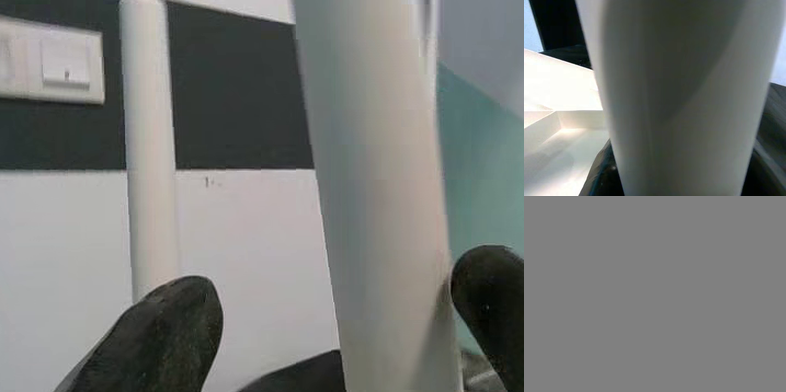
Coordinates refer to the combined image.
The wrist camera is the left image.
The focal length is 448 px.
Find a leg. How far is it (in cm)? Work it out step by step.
Pixel: (373, 189)
Opposite edges: (325, 237), (445, 225)
Span in the image = √((445 - 325)² + (237 - 225)²) = 121 px
Actual span ≈ 2.7 cm
Distance from the camera = focal length × actual span / span in the image = 448 × 2.7 / 121 = 10.0 cm
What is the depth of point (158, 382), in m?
0.068
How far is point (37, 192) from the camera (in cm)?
47.2
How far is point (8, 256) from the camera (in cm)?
46.8
